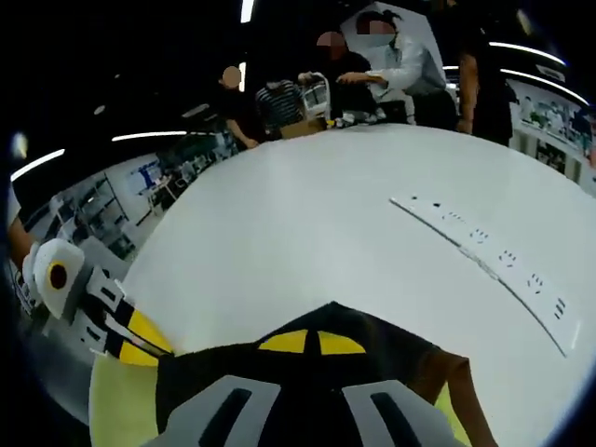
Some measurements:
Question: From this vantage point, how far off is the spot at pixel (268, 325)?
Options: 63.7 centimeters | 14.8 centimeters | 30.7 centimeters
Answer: 14.8 centimeters

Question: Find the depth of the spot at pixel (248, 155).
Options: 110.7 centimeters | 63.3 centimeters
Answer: 110.7 centimeters

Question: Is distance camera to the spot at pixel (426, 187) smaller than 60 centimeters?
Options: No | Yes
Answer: Yes

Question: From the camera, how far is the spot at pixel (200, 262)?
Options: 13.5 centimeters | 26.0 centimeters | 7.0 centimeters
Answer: 26.0 centimeters

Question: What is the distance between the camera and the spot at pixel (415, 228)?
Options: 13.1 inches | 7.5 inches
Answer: 7.5 inches

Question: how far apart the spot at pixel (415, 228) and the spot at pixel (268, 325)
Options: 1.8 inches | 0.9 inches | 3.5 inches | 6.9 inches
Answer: 6.9 inches

